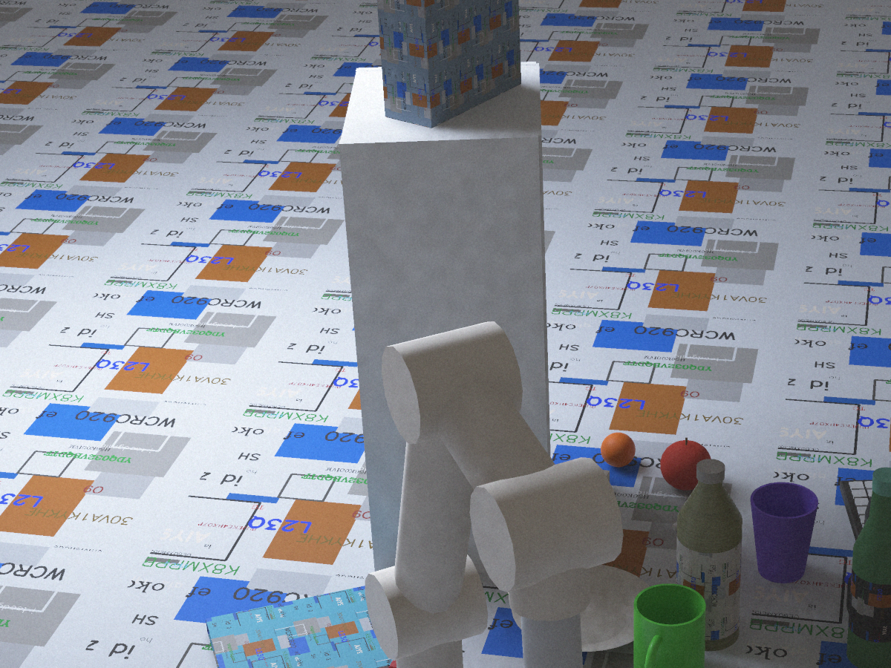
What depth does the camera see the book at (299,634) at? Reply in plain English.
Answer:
Close to 6.6 feet.
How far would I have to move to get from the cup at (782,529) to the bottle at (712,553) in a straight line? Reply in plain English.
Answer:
approx 0.5 feet
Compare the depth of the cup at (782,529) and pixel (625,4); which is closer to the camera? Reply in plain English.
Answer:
Looks like the cup at (782,529).
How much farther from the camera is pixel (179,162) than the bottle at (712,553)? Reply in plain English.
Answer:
Pixel (179,162) is farther by 4.7 feet.
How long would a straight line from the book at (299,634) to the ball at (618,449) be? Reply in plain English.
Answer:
Best guess: 1.7 feet.
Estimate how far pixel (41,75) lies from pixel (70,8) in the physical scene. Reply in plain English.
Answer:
Around 1.6 feet, point to point.
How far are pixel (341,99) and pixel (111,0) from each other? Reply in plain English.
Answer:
It's about 3.2 feet.
